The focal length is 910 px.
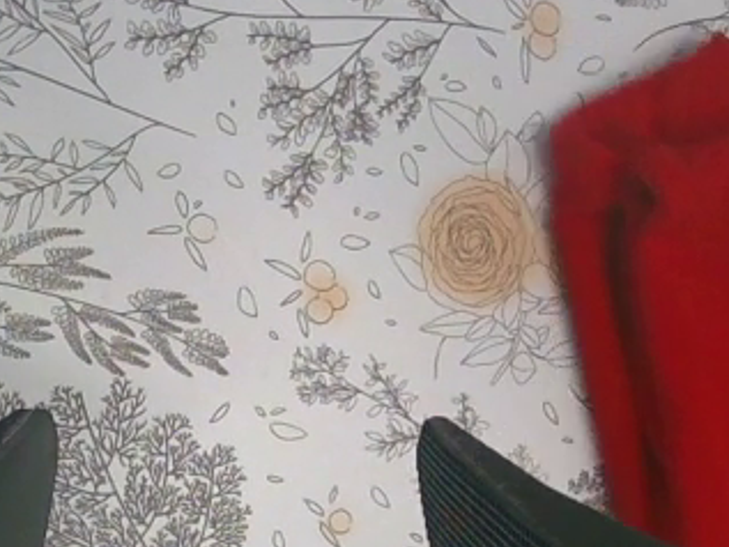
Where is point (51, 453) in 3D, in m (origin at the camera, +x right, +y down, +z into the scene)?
(-0.053, 0.030, 0.146)

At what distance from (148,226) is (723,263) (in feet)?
0.580

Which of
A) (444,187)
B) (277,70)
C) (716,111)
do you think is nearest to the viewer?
(277,70)

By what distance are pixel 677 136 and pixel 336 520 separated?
159mm

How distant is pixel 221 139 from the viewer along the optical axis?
0.246 m

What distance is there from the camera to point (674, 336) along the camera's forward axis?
287mm

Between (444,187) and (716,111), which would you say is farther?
(716,111)

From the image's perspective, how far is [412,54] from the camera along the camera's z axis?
27.0 centimetres

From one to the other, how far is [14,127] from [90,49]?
0.094ft

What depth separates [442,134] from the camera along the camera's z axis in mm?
274

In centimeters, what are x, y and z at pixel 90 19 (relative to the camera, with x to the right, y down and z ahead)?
(-7.1, -6.6, 23.2)

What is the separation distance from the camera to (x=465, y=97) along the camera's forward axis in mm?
277

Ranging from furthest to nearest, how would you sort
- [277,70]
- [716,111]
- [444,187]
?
[716,111] > [444,187] > [277,70]

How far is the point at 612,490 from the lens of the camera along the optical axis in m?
0.297

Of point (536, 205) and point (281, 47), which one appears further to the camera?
point (536, 205)

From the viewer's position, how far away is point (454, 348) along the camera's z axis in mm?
276

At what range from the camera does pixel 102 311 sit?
233 mm

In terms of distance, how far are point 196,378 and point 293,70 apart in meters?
0.090

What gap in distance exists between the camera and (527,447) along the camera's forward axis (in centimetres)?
28.7

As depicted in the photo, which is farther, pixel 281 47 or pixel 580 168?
pixel 580 168

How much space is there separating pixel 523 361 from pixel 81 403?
135 millimetres

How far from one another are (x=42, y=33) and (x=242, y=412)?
11.4 centimetres

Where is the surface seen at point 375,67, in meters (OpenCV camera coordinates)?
(0.003, -0.059, 0.265)
